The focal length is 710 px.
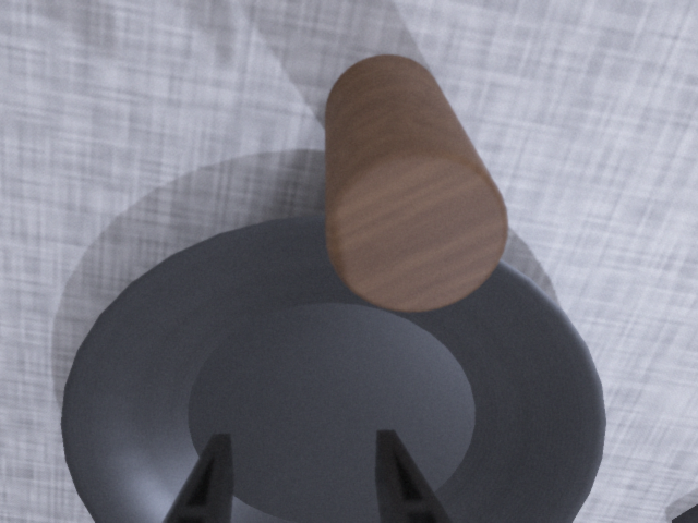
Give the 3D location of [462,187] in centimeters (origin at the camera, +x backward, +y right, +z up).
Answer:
(-13.0, 2.1, 1.3)

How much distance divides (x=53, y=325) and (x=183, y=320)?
5.0 cm

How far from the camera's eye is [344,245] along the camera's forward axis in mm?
135

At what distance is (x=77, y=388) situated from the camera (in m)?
0.22

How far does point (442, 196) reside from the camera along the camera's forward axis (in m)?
0.13

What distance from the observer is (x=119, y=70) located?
197 millimetres

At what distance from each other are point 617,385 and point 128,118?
0.620 feet

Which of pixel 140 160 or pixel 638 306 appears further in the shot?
pixel 638 306

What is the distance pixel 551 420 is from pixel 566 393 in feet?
0.04

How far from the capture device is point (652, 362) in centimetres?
25.2

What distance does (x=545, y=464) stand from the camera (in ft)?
0.83

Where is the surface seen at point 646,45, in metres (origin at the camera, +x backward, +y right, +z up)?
(-0.200, 0.082, 0.060)

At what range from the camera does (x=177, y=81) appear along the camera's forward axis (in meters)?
0.20

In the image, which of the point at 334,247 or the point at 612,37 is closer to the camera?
the point at 334,247

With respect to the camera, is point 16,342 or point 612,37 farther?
point 16,342

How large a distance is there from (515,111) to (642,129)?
0.04 meters

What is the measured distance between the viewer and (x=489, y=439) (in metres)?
0.26

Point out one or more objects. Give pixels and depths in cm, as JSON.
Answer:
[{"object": "plate", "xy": [328, 390], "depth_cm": 24.8}, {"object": "cylinder", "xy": [406, 190], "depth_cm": 13.0}]
